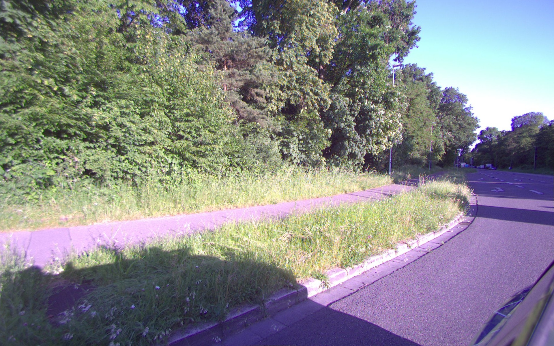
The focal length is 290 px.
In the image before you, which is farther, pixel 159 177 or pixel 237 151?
pixel 237 151

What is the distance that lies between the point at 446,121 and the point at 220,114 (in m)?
68.5

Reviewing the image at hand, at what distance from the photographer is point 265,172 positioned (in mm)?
11234

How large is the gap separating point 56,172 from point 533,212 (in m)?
14.2

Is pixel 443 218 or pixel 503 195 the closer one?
pixel 443 218

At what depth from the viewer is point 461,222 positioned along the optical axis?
8035mm

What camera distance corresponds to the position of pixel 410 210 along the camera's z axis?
21.3 feet

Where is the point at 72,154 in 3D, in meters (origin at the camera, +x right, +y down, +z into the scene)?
(-4.91, -0.37, 7.01)

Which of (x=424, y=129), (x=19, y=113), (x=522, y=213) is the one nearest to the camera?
(x=19, y=113)

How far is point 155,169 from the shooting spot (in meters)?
8.55

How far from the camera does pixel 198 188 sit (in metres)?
8.49

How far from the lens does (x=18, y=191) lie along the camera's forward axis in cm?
647

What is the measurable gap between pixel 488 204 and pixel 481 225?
496 centimetres

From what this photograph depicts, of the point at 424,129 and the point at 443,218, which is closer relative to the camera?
the point at 443,218

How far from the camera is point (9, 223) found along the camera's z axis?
525 cm

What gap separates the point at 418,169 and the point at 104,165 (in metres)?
38.7

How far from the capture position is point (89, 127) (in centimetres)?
699

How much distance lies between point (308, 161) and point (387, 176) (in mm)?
7097

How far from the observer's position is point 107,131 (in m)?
7.19

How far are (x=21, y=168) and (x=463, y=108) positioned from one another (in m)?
79.7

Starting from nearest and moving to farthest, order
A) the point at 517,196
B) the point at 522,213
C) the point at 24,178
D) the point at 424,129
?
the point at 24,178
the point at 522,213
the point at 517,196
the point at 424,129

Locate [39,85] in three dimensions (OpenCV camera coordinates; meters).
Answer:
(-5.37, -1.85, 6.58)

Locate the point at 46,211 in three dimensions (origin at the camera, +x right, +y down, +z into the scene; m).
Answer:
(-5.01, 0.89, 6.34)
